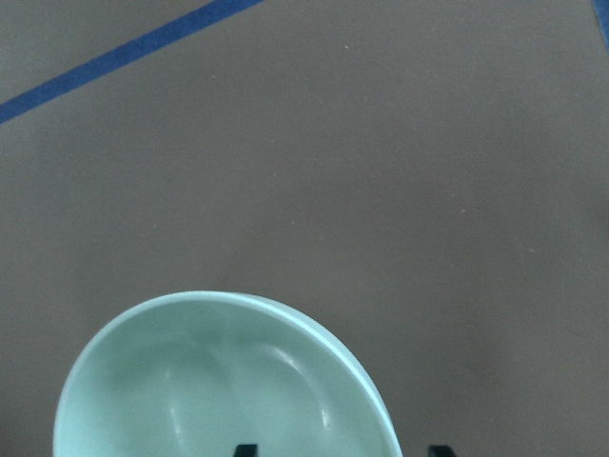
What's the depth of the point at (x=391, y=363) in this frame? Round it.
19 cm
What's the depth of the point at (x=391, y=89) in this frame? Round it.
19 cm
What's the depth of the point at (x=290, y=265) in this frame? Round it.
20 cm
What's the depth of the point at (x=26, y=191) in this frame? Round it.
24 cm
